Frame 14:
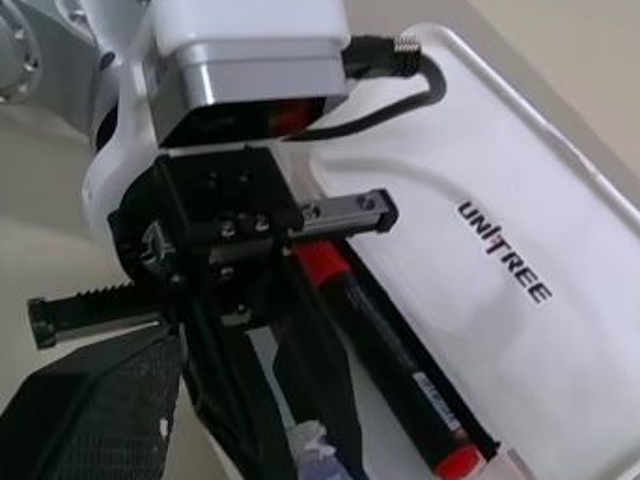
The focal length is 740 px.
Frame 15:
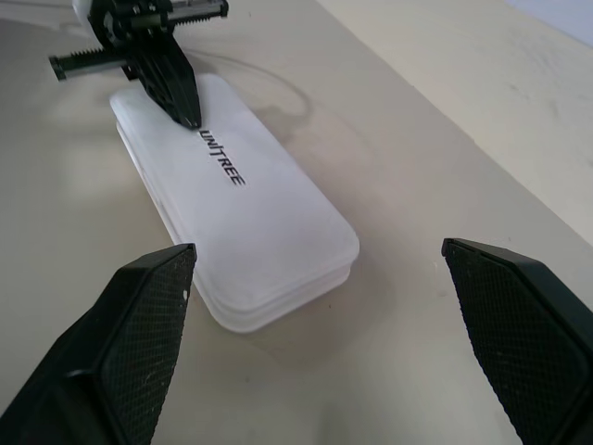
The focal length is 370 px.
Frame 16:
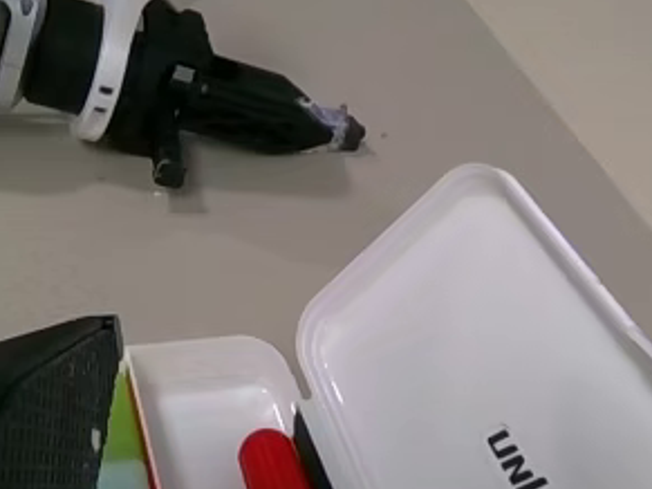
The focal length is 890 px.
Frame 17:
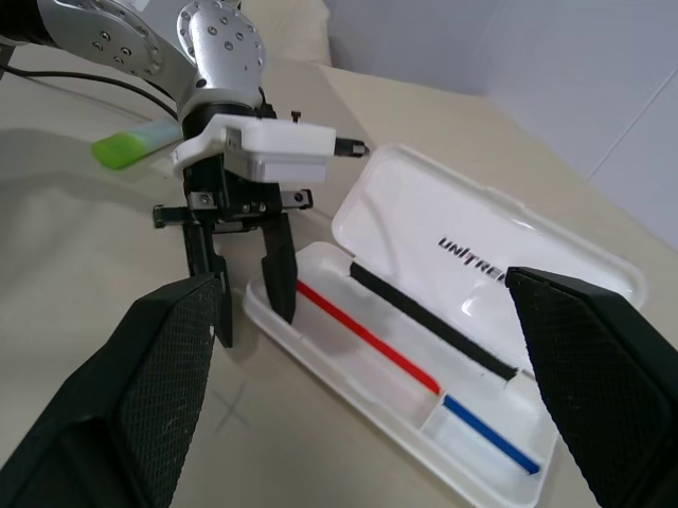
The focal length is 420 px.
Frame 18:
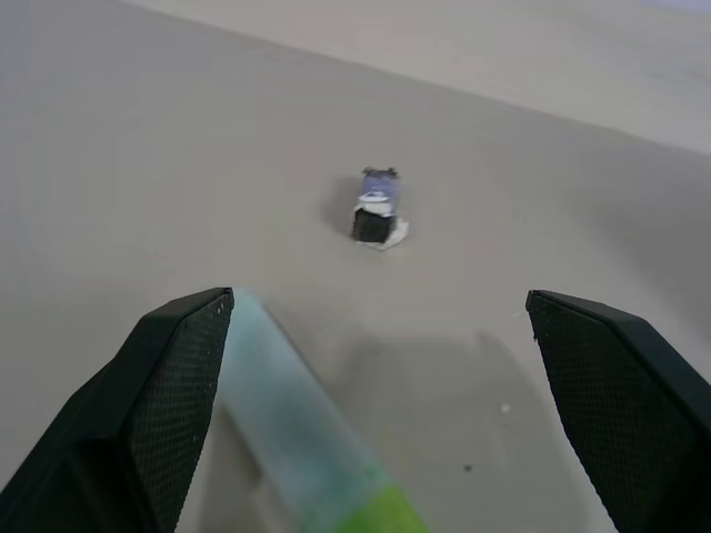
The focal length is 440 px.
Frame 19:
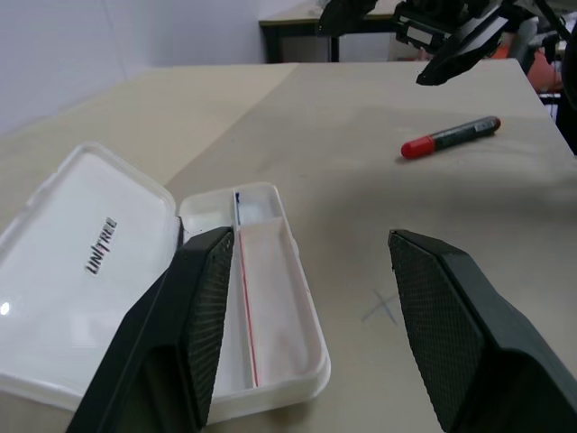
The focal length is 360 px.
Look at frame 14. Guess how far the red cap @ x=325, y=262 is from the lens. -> About 29.9 cm from the camera.
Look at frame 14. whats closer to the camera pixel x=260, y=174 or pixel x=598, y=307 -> Pixel x=260, y=174, I think.
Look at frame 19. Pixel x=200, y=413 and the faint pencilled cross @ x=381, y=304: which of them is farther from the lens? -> The faint pencilled cross @ x=381, y=304, it's more distant.
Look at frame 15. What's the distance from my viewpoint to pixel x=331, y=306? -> Approximately 21.2 cm.
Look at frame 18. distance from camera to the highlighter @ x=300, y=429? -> I'd say 10.8 cm.
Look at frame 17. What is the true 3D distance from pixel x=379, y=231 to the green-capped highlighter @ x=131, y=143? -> Approximately 21.5 cm.
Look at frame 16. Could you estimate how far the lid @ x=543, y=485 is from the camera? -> It's roughly 21.3 cm from the lens.
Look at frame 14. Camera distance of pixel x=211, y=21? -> Approximately 16.4 cm.
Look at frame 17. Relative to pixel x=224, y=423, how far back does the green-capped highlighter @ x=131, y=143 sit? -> Around 14.2 cm, I think.
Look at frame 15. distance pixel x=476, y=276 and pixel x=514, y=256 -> Approximately 1.0 cm.
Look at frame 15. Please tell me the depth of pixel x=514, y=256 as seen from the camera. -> It's 7.7 cm away.
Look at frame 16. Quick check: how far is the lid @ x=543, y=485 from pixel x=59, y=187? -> I get 24.7 cm.
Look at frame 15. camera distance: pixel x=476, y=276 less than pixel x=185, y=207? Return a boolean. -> true
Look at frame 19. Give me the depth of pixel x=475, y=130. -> The camera is 36.7 cm from pixel x=475, y=130.
